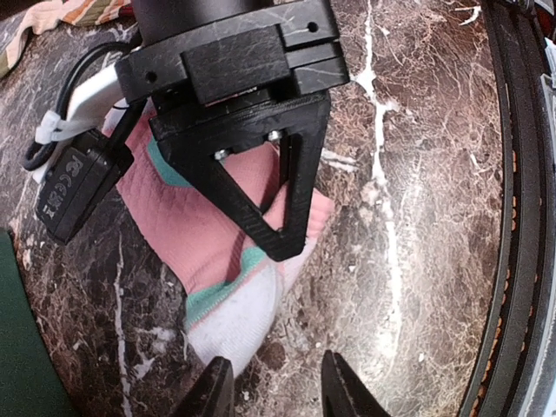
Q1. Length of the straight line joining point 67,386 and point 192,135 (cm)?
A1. Around 20.5 cm, point to point.

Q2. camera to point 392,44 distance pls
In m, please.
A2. It's roughly 0.194 m from the lens.

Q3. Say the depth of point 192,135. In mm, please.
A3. It's roughly 98 mm from the lens.

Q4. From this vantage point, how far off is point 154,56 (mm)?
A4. Estimated at 65 mm.

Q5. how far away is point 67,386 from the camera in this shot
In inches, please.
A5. Somewhere near 6.1 in.

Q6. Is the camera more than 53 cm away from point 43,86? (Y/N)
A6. N

